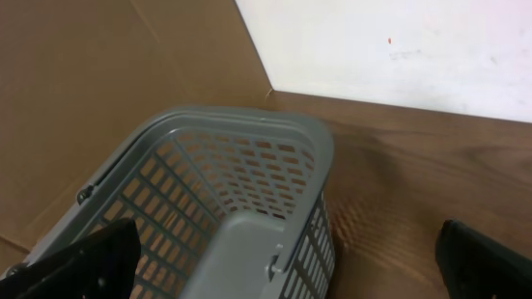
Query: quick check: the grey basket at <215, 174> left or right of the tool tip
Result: left
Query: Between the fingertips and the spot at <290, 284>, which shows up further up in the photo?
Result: the fingertips
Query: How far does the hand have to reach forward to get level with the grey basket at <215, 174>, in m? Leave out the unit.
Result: 0.36
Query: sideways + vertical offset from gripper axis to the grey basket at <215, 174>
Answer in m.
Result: left: 0.11, down: 0.23
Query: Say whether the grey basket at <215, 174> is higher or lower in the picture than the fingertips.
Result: higher
